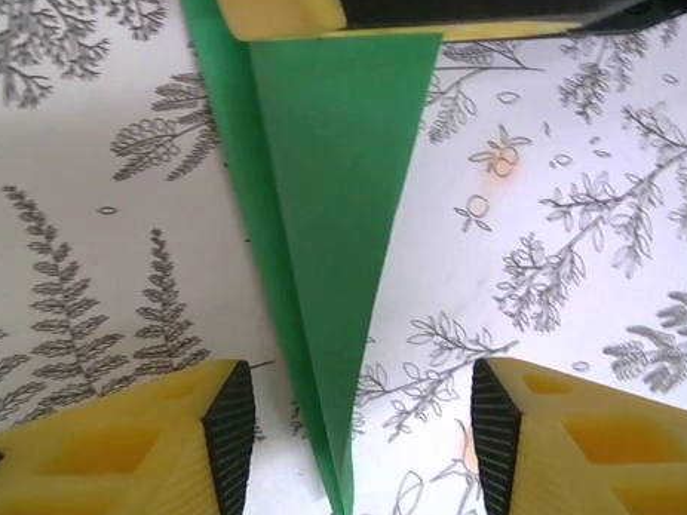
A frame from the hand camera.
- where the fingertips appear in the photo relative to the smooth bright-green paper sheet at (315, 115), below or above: Below.
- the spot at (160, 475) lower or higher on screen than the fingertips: Lower.
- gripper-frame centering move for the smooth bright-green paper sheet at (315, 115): Left: 0.9cm, up: 3.3cm.
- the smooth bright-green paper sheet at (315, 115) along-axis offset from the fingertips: 3.5cm.
